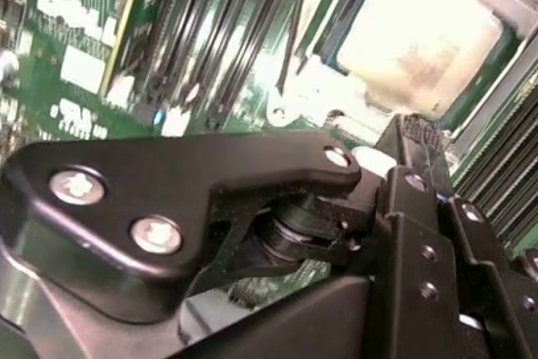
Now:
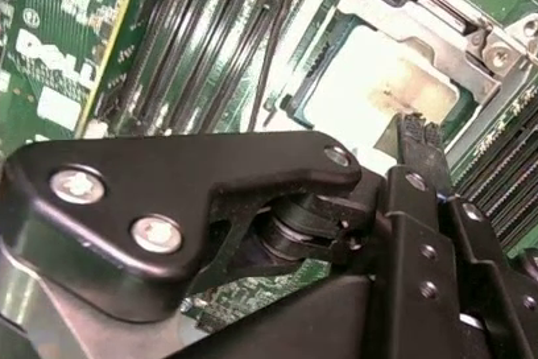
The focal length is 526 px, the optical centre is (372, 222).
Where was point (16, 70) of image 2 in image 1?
[38, 30]
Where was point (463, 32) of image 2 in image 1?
out of view
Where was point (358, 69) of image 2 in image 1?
[393, 6]
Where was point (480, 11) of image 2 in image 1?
out of view
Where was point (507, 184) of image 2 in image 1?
out of view
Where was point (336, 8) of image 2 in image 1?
out of view
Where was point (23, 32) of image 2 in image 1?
out of view
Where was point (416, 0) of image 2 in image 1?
out of view
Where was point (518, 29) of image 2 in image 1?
out of view
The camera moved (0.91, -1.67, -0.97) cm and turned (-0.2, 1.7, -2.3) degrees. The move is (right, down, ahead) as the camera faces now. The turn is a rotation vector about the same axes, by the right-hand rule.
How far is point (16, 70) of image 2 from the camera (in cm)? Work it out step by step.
Match in image 1: (38, 30)
Lens distortion: too large to triangulate
Depth by eye ≈ 17.9 cm
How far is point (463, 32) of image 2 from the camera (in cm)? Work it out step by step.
Match in image 1: out of view, so can't triangulate
Depth by eye ≈ 16.5 cm
